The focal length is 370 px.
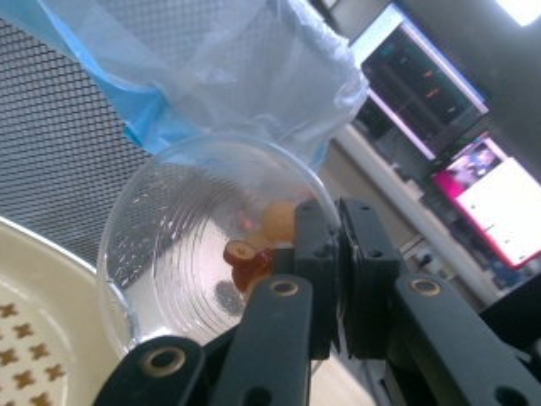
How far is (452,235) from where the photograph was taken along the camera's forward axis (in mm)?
1597

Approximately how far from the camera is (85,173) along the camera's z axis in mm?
210

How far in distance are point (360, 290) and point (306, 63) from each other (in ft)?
0.38

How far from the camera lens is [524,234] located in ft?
5.42

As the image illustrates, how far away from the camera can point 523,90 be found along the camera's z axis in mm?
2173

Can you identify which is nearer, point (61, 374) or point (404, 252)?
point (61, 374)

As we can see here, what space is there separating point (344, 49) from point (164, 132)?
0.09m

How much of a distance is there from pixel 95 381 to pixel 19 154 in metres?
0.12

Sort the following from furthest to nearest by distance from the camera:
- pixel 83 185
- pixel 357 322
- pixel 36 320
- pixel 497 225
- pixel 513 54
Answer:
pixel 513 54 > pixel 497 225 > pixel 83 185 > pixel 36 320 > pixel 357 322

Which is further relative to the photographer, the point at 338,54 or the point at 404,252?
the point at 404,252

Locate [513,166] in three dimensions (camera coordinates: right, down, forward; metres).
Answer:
(1.132, -0.170, 1.627)

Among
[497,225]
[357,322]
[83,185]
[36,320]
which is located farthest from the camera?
[497,225]

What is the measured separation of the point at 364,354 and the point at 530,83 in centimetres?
271.7

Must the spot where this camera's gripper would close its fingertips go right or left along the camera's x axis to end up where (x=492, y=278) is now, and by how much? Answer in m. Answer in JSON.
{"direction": "right", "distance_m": 1.011}

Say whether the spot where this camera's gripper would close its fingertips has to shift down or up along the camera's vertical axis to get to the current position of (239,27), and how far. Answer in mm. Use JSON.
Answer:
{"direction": "up", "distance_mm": 75}

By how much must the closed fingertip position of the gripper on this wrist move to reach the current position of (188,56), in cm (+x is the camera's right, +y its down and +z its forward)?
(-5.0, -6.5, 3.9)

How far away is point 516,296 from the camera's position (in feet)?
3.87

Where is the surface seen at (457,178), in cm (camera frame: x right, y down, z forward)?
(92.0, -12.1, 174.1)

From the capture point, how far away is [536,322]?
3.752ft

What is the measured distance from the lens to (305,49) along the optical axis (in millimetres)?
157

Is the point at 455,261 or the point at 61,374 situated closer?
the point at 61,374

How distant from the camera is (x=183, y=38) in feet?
0.48

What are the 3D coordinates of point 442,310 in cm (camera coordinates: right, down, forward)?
(2.9, 1.8, 6.0)

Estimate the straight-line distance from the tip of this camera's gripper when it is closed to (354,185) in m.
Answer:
1.51

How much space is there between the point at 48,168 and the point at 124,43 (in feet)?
0.31

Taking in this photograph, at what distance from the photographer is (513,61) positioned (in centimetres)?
216.7

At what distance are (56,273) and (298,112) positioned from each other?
0.13 m
